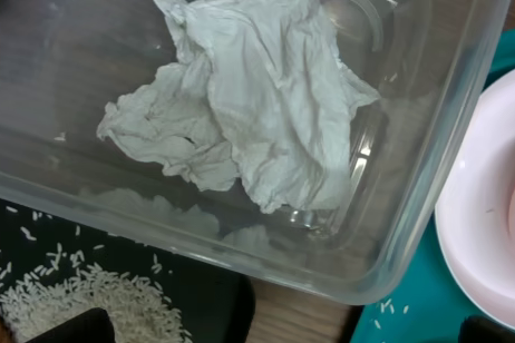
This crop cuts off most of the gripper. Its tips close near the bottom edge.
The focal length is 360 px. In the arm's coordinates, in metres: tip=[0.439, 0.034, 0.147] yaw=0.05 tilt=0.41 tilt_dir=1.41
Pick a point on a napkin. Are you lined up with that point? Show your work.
Napkin: pixel (253, 100)
Going straight down, the gripper lands at: (271, 265)
Error right in the image ≈ -0.009 m
Error up in the image ≈ 0.085 m
Image right, in the arm's axes = (cos(yaw), sin(yaw)) = (cos(0.05), sin(0.05)) = (0.999, 0.050)
Image up, in the arm's axes = (-sin(yaw), cos(yaw)) = (-0.050, 0.999)
Move = error right × image right + error up × image up = -0.009 × (0.999, 0.050) + 0.085 × (-0.050, 0.999) = (-0.013, 0.084) m
Target = tip + move = (0.439, 0.034) + (-0.013, 0.084) = (0.426, 0.118) m
Distance to move = √((-0.013)² + 0.084²) = 0.085 m
Lined up (within 0.02 m)? 0.085 ≥ 0.02, so no
